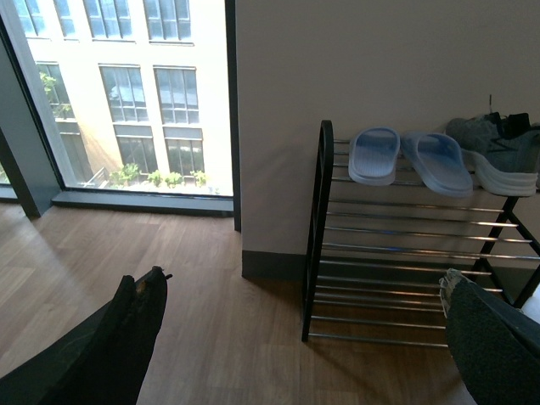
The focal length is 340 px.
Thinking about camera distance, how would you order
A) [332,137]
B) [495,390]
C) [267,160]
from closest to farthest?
[495,390], [332,137], [267,160]

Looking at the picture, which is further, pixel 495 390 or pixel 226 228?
pixel 226 228

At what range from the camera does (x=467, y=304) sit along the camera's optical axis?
0.087m

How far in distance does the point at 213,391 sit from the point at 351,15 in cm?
84.2

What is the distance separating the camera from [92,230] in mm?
1298

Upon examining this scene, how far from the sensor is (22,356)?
85.9cm

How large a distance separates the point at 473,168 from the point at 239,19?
53.0 centimetres

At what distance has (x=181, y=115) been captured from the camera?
4.081 feet

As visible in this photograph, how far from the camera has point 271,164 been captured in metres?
0.837

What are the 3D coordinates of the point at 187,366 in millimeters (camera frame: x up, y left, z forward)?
(-395, 200, 808)

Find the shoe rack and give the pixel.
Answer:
(407, 245)

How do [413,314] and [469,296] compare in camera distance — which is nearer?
[469,296]

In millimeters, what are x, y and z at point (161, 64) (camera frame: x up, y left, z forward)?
(464, 366, 1146)

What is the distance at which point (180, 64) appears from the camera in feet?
3.727

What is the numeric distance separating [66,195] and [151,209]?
400 millimetres

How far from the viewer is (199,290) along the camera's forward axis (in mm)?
1011

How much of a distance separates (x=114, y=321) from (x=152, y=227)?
1.301m

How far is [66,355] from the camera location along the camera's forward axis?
0.064 m
